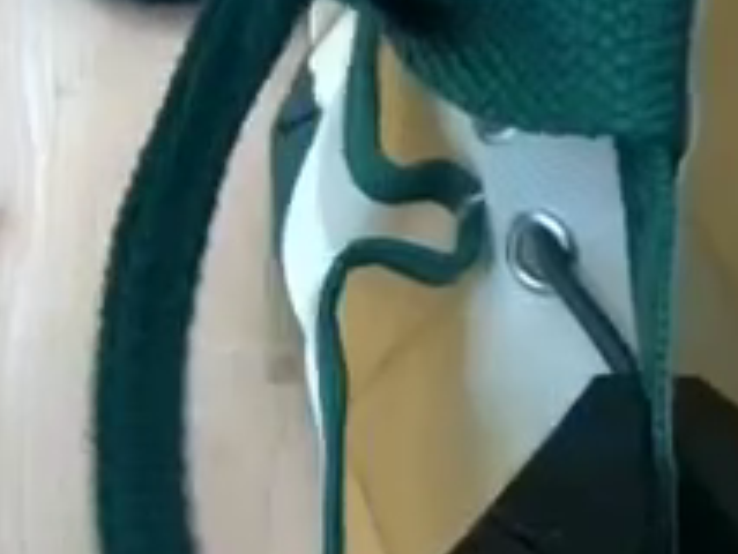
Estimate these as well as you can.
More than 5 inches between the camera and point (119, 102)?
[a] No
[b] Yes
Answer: b
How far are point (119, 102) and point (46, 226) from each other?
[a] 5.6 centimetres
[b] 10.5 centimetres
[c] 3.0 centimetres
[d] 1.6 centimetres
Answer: c
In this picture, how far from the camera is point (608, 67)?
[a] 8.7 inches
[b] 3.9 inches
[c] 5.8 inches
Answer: b
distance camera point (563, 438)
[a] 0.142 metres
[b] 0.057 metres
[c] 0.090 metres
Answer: c
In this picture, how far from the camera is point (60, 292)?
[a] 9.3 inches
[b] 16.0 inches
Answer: a
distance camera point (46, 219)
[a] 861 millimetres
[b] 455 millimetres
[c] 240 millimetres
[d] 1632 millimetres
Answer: c
